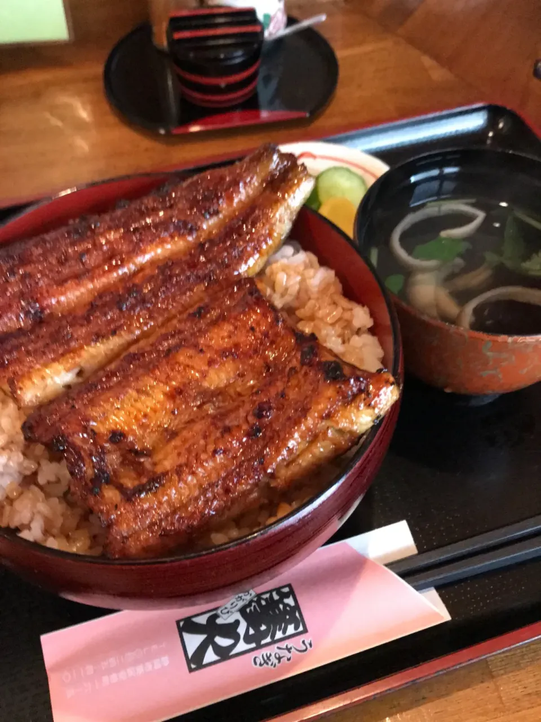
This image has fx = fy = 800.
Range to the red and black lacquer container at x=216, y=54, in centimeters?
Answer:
~46cm
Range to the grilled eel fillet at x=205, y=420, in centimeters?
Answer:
~31cm
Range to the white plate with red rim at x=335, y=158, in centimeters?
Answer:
~44cm
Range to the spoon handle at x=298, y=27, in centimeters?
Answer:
~52cm
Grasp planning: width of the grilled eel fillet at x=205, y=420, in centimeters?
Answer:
~8cm
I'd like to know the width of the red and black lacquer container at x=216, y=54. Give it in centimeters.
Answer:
~6cm
